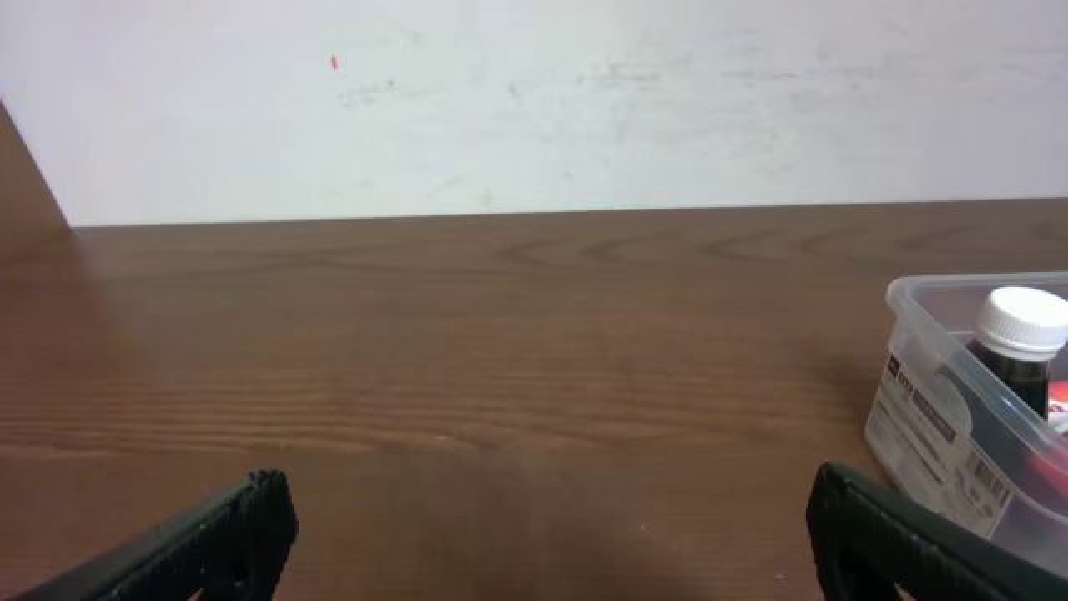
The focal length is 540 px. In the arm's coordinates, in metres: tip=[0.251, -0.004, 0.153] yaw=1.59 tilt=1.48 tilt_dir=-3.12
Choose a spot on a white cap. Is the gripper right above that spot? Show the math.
White cap: at (1022, 324)
Where the gripper would land: below the picture
Gap right in the picture ≈ 0.200 m
Gap up in the picture ≈ 0.121 m
Picture right, in the arm's axes = (cos(yaw), sin(yaw)) = (cos(1.59), sin(1.59)) = (-0.019, 1.000)
Picture up, in the arm's axes = (-sin(yaw), cos(yaw)) = (-1.000, -0.019)
Move = gap right × picture right + gap up × picture up = 0.200 × (-0.019, 1.000) + 0.121 × (-1.000, -0.019) = (-0.125, 0.198) m
Target = tip + move = (0.251, -0.004) + (-0.125, 0.198) = (0.126, 0.194) m
Distance to move = √((-0.125)² + 0.198²) = 0.234 m
Lined up (within 0.02 m)? 0.234 ≥ 0.02, so no
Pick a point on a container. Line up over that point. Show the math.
Container: at (973, 456)
Where the gripper would land: below the picture
Gap right in the picture ≈ 0.187 m
Gap up in the picture ≈ 0.097 m
Picture right, in the arm's axes = (cos(yaw), sin(yaw)) = (cos(1.59), sin(1.59)) = (-0.019, 1.000)
Picture up, in the arm's axes = (-sin(yaw), cos(yaw)) = (-1.000, -0.019)
Move = gap right × picture right + gap up × picture up = 0.187 × (-0.019, 1.000) + 0.097 × (-1.000, -0.019) = (-0.101, 0.185) m
Target = tip + move = (0.251, -0.004) + (-0.101, 0.185) = (0.150, 0.181) m
Distance to move = √((-0.101)² + 0.185²) = 0.211 m
Lined up to begin with (within 0.02 m)? 0.211 ≥ 0.02, so no
